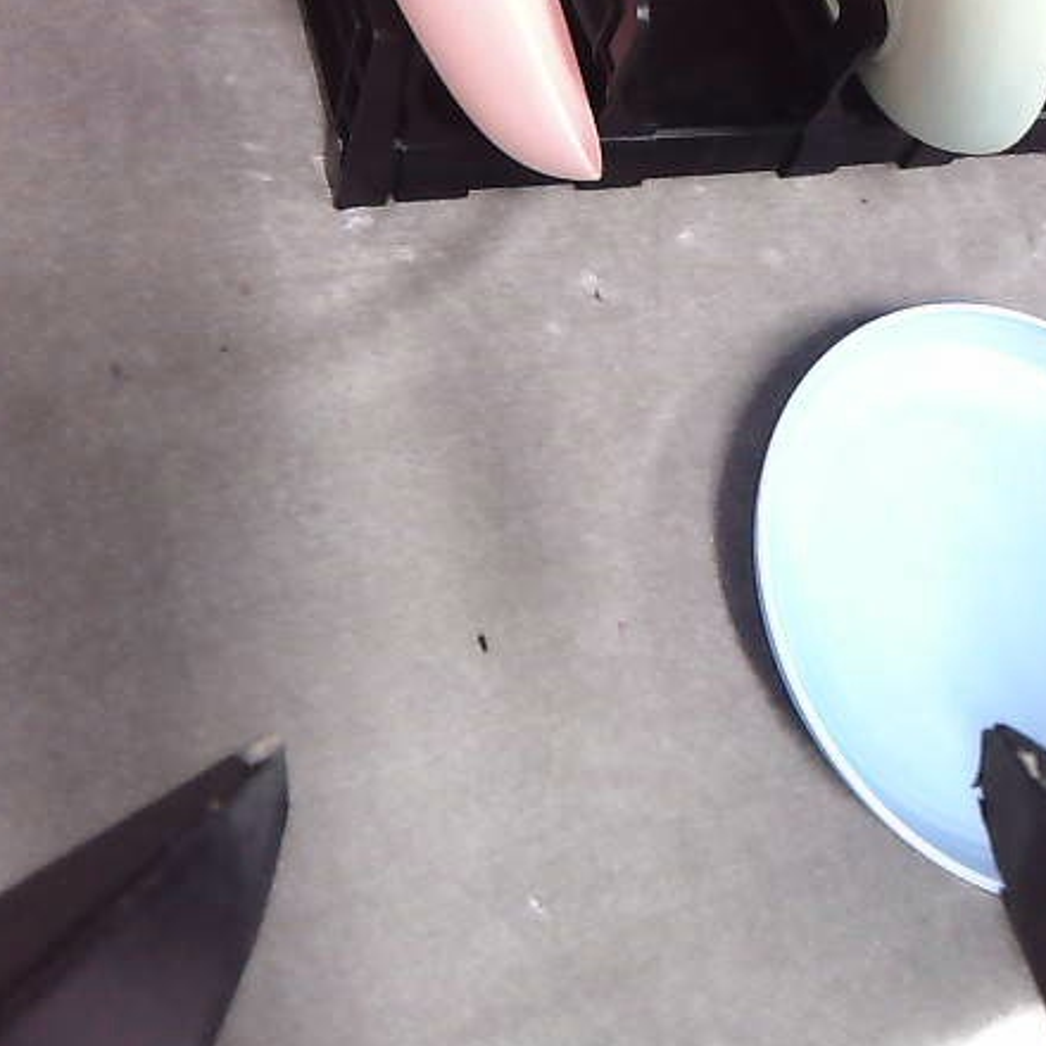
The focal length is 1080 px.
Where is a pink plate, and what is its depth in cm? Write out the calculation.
Location: (490, 43)
Opposite edges: (440, 76), (563, 14)
Size in the image = sqrt((563 - 440)^2 + (76 - 14)^2) = 138 px
Physical size ≈ 3.2 cm
Depth = focal length * physical size / size in the image = 1080 * 3.2 / 138 = 25.0 cm
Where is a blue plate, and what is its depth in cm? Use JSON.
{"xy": [1009, 576], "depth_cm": 38.8}
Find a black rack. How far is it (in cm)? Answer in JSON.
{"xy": [716, 136], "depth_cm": 36.7}
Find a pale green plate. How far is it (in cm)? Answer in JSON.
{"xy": [966, 29], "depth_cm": 29.2}
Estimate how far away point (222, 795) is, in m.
0.107
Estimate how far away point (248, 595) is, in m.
0.291
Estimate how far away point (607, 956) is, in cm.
29.9
